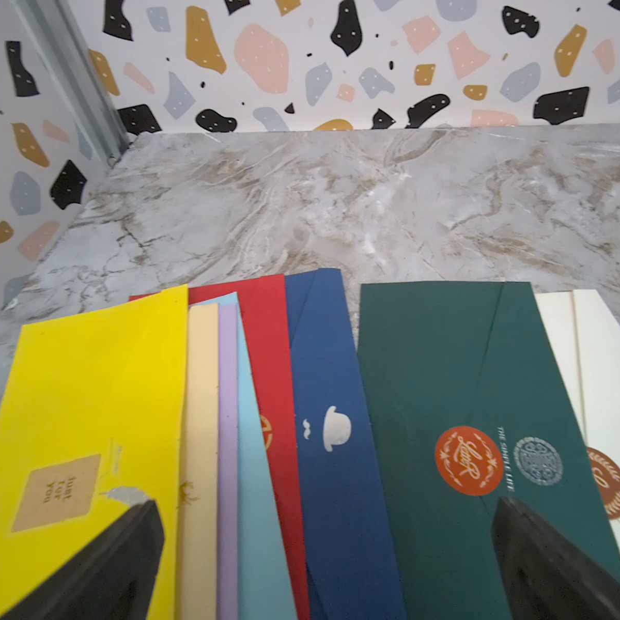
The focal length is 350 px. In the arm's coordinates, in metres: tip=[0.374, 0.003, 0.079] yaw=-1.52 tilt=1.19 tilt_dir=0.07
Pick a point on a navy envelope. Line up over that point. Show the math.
Navy envelope: at (352, 569)
Going straight down, the gripper lands at: (336, 560)
Gap right in the image ≈ 0.006 m
Gap up in the image ≈ -0.003 m
Image right, in the arm's axes = (cos(yaw), sin(yaw)) = (cos(-1.52), sin(-1.52)) = (0.051, -0.999)
Image up, in the arm's axes = (-sin(yaw), cos(yaw)) = (0.999, 0.051)
Move = gap right × image right + gap up × image up = 0.006 × (0.051, -0.999) + (-0.003) × (0.999, 0.051) = (-0.003, -0.006) m
Goal = tip + move = (0.374, 0.003) + (-0.003, -0.006) = (0.371, -0.003) m
Distance to move = √((-0.003)² + (-0.006)²) = 0.007 m
Lined up before moving (within 0.02 m)? 0.007 < 0.02, so yes
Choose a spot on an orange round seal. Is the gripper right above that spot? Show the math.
Orange round seal: at (469, 457)
Going straight down, the gripper lands at: (336, 560)
Gap right in the image ≈ 0.064 m
Gap up in the image ≈ 0.038 m
Image right, in the arm's axes = (cos(yaw), sin(yaw)) = (cos(-1.52), sin(-1.52)) = (0.051, -0.999)
Image up, in the arm's axes = (-sin(yaw), cos(yaw)) = (0.999, 0.051)
Move = gap right × image right + gap up × image up = 0.064 × (0.051, -0.999) + 0.038 × (0.999, 0.051) = (0.041, -0.062) m
Goal = tip + move = (0.374, 0.003) + (0.041, -0.062) = (0.415, -0.059) m
Distance to move = √(0.041² + (-0.062)²) = 0.074 m
Lined up (within 0.02 m)? 0.074 ≥ 0.02, so no
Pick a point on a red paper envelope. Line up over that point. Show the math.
Red paper envelope: at (262, 291)
Going straight down, the gripper lands at: (336, 560)
Gap right in the image ≈ -0.048 m
Gap up in the image ≈ 0.145 m
Image right, in the arm's axes = (cos(yaw), sin(yaw)) = (cos(-1.52), sin(-1.52)) = (0.051, -0.999)
Image up, in the arm's axes = (-sin(yaw), cos(yaw)) = (0.999, 0.051)
Move = gap right × image right + gap up × image up = -0.048 × (0.051, -0.999) + 0.145 × (0.999, 0.051) = (0.142, 0.055) m
Goal = tip + move = (0.374, 0.003) + (0.142, 0.055) = (0.516, 0.058) m
Distance to move = √(0.142² + 0.055²) = 0.152 m
Lined up before moving (within 0.02 m)? 0.152 ≥ 0.02, so no
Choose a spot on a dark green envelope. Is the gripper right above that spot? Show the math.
Dark green envelope: at (455, 354)
Going straight down, the gripper lands at: (336, 560)
Gap right in the image ≈ 0.071 m
Gap up in the image ≈ 0.094 m
Image right, in the arm's axes = (cos(yaw), sin(yaw)) = (cos(-1.52), sin(-1.52)) = (0.051, -0.999)
Image up, in the arm's axes = (-sin(yaw), cos(yaw)) = (0.999, 0.051)
Move = gap right × image right + gap up × image up = 0.071 × (0.051, -0.999) + 0.094 × (0.999, 0.051) = (0.098, -0.066) m
Goal = tip + move = (0.374, 0.003) + (0.098, -0.066) = (0.472, -0.063) m
Distance to move = √(0.098² + (-0.066)²) = 0.118 m
Lined up (within 0.02 m)? 0.118 ≥ 0.02, so no
